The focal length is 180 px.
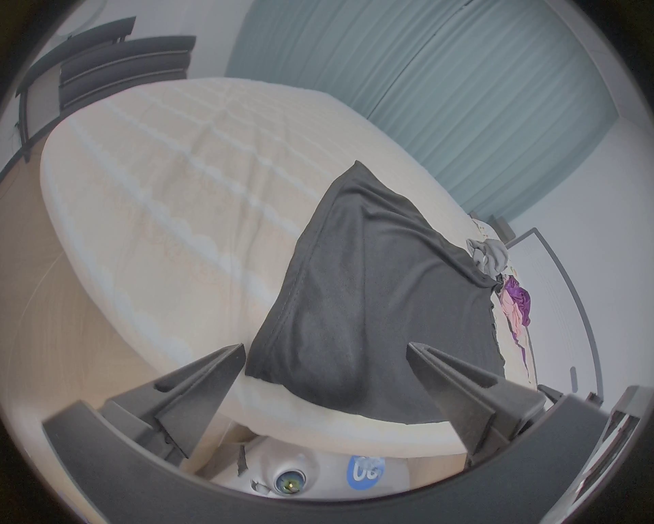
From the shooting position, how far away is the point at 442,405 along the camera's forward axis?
0.055m

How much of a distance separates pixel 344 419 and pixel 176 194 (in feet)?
0.836

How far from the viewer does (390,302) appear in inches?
8.02

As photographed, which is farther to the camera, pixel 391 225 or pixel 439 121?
pixel 439 121

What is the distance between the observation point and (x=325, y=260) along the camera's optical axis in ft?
0.608

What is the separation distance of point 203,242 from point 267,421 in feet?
0.495

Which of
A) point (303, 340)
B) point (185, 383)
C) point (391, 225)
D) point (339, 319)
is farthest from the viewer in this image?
point (391, 225)

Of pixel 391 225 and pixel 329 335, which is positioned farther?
pixel 391 225

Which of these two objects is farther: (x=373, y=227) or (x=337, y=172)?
(x=337, y=172)

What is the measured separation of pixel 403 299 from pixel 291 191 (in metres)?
0.202

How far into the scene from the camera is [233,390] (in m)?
0.099

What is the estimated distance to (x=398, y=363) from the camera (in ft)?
0.535

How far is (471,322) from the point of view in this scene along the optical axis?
0.294 m

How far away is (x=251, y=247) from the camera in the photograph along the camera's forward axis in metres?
0.154

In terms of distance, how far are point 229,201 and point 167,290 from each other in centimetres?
10.5

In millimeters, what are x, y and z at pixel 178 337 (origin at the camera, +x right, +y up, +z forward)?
(-103, -53, 95)

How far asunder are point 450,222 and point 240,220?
74.2 centimetres

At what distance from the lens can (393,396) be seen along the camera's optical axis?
0.141 metres

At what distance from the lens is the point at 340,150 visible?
1.239 feet

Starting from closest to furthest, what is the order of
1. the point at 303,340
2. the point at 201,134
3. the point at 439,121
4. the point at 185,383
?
the point at 185,383 → the point at 303,340 → the point at 201,134 → the point at 439,121

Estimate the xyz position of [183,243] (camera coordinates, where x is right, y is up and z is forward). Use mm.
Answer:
(-119, 16, 122)

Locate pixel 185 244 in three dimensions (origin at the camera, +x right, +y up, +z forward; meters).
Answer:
(-0.117, 0.014, 0.123)

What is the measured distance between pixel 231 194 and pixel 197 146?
0.336 feet
